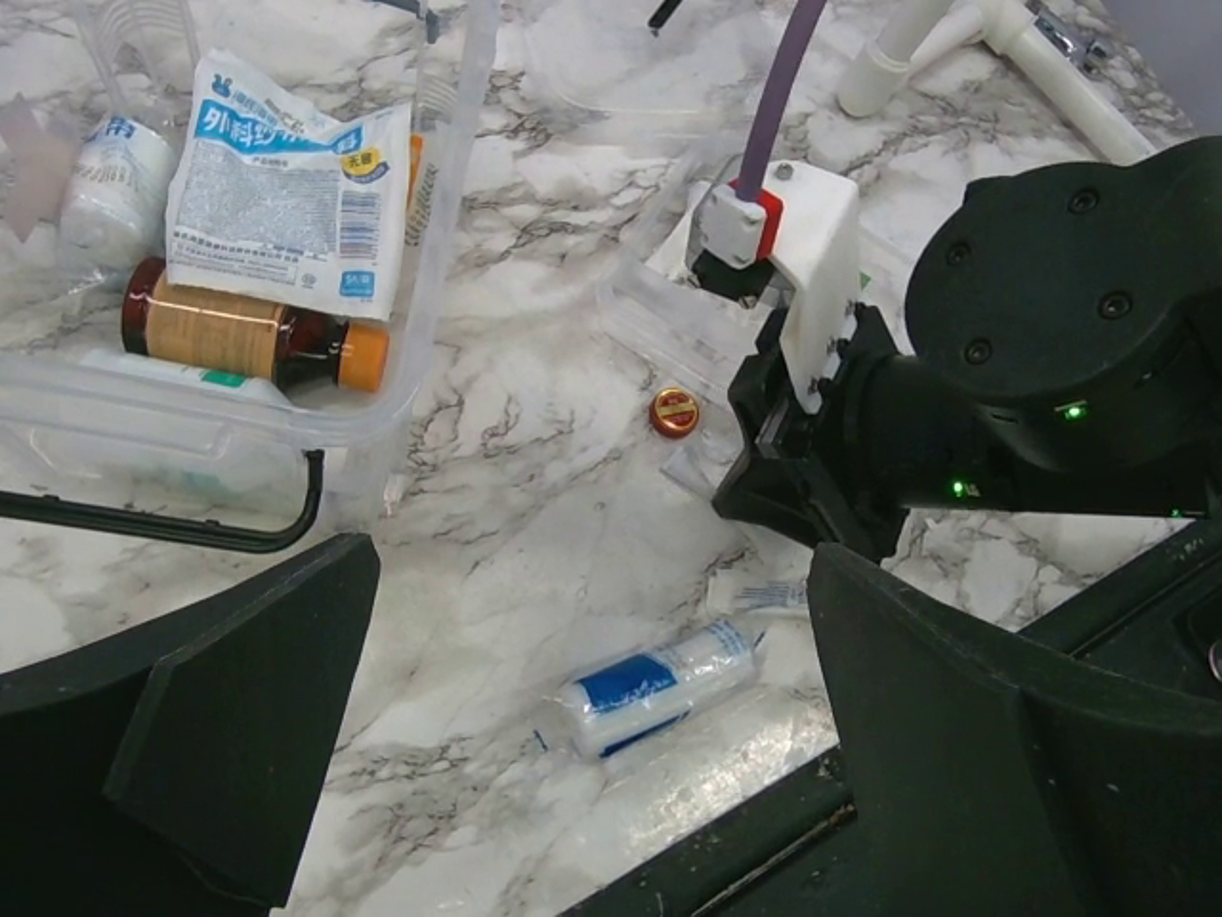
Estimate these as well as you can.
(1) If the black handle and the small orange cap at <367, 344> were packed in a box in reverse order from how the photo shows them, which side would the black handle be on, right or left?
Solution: right
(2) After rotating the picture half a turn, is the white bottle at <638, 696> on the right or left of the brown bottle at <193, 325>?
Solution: left
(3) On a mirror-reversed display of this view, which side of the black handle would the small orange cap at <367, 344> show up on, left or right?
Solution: left
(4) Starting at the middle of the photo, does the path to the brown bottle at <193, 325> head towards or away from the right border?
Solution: away from
